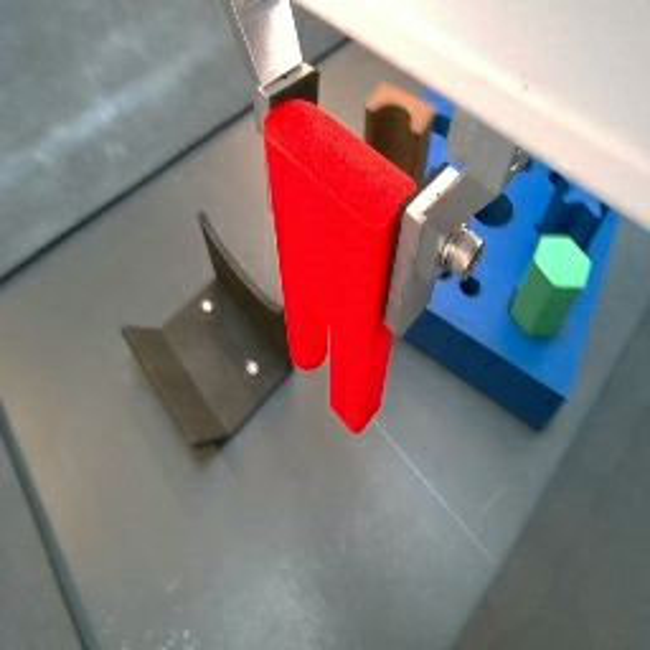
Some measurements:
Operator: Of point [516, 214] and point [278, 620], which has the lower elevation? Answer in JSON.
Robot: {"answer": "point [278, 620]"}
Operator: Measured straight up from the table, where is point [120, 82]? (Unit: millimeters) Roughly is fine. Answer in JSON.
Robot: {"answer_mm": 65}
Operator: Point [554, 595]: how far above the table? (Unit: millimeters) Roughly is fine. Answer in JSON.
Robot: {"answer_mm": 38}
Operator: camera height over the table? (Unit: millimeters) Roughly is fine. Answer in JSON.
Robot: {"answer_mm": 329}
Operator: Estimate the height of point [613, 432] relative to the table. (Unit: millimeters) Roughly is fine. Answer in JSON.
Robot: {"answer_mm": 25}
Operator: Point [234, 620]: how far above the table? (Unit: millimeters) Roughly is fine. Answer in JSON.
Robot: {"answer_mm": 0}
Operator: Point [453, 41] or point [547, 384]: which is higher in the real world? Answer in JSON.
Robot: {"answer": "point [453, 41]"}
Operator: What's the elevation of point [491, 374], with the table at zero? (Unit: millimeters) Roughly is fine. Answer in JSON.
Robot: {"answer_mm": 26}
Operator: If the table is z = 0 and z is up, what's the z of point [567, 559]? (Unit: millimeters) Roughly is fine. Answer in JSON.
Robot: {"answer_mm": 36}
